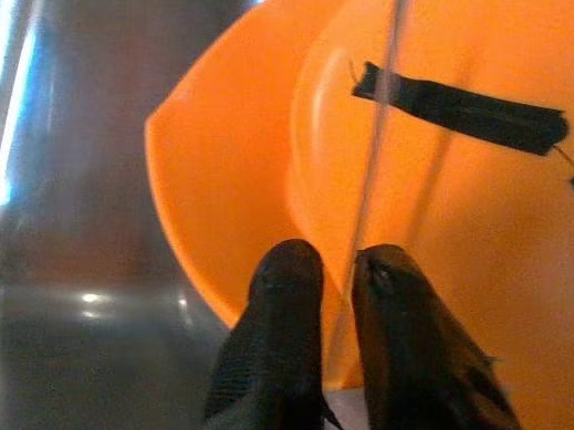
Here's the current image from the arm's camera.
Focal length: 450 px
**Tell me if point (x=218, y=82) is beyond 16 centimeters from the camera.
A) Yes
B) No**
A

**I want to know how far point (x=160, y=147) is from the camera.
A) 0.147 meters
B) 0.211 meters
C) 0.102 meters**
B

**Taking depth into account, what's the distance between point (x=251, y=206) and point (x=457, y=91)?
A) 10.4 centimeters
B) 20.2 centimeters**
A

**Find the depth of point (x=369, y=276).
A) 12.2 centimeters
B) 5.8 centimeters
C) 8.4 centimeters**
C

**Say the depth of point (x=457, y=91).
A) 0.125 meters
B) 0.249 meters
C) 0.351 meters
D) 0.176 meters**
D

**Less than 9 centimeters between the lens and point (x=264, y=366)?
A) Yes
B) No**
A

